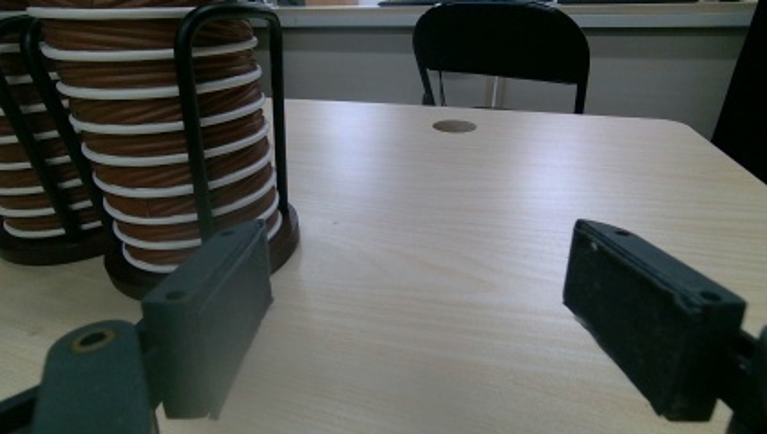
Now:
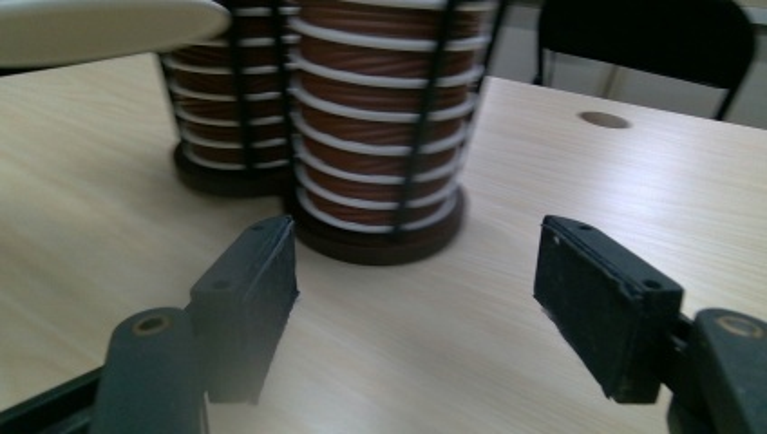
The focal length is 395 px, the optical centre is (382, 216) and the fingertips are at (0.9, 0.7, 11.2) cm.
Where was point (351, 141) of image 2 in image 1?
[141, 188]
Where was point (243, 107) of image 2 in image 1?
[44, 172]
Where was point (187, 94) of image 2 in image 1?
out of view
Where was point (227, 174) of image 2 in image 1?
[48, 241]
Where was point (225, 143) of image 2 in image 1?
[38, 211]
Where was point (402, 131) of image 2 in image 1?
[182, 170]
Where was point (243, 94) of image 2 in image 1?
[42, 160]
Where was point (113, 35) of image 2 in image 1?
out of view
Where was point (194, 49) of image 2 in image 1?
out of view
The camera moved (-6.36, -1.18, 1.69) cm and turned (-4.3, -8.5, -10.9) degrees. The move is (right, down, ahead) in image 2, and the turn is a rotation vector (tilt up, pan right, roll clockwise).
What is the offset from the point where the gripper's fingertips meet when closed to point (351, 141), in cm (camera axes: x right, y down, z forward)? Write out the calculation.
Match in image 1: (141, 188)
Lens distortion: small
With the camera's turn undone = (141, 188) rotated by (4.3, 8.5, 10.9) degrees = (224, 124)
Shift in x = 224 - 351 = -127 px
Pixels from centre = 224 - 382 = -158 px
Depth = (focal length * move right - pixels from centre * move ahead) / shift = (395 * (-6.36) - (-158) * 1.69) / (-127) = (-2512.2 - (-267.02)) / (-127) = -2245.18 / (-127) = 17.7 cm
Right of the camera = (x - centre x) * depth / focal length = (351 - 382) * 17.7 / 395 = -1.4 cm
Down from the camera = (y - centre y) * depth / focal length = (141 - 216) * 17.7 / 395 = -3.4 cm
From the fingertips = (right, down, depth) - fingertips = (-1.4, -3.4, 17.7) - (0.9, 0.7, 11.2) = (-2.3, -4.1, 6.5) cm
Between the fingers? no
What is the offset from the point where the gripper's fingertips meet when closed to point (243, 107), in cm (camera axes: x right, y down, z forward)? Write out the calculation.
Match in image 1: (44, 172)
Lens distortion: small
With the camera's turn undone = (44, 172) rotated by (4.3, 8.5, 10.9) degrees = (145, 95)
Shift in x = 145 - 243 = -98 px
Pixels from centre = 145 - 382 = -237 px
Depth = (focal length * move right - pixels from centre * move ahead) / shift = (395 * (-6.36) - (-237) * 1.69) / (-98) = (-2512.2 - (-400.53)) / (-98) = -2111.67 / (-98) = 21.5 cm
Right of the camera = (x - centre x) * depth / focal length = (243 - 382) * 21.5 / 395 = -7.6 cm
Down from the camera = (y - centre y) * depth / focal length = (107 - 216) * 21.5 / 395 = -5.9 cm
From the fingertips = (right, down, depth) - fingertips = (-7.6, -5.9, 21.5) - (0.9, 0.7, 11.2) = (-8.5, -6.6, 10.3) cm
Between the fingers? no
